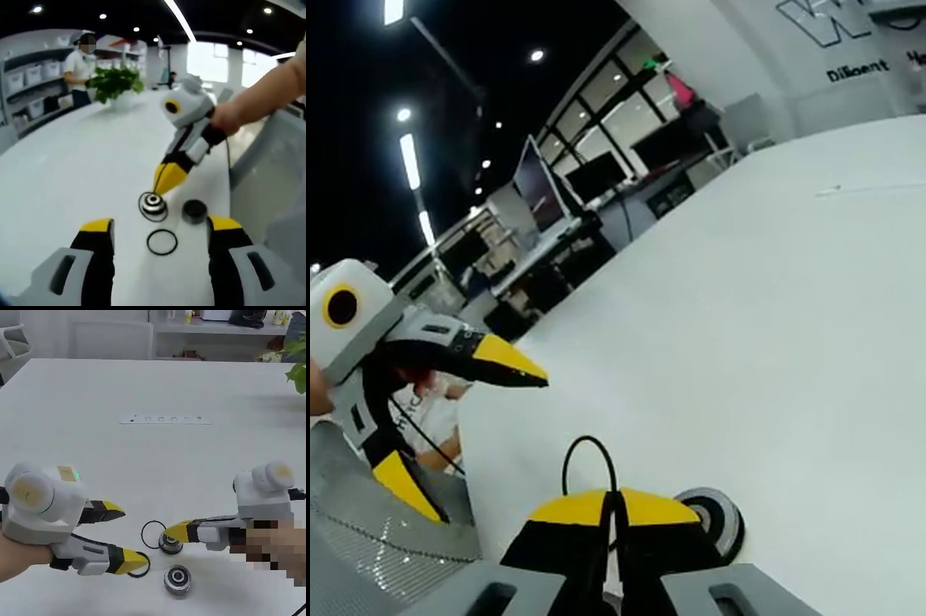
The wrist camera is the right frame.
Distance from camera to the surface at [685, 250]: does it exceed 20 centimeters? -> Yep.
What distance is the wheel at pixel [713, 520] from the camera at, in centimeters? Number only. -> 11.2
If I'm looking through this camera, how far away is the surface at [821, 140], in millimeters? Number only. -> 630
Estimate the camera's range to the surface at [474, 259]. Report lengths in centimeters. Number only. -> 302.5
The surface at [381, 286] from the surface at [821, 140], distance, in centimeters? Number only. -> 94.2
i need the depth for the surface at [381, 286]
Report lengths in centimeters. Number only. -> 17.1
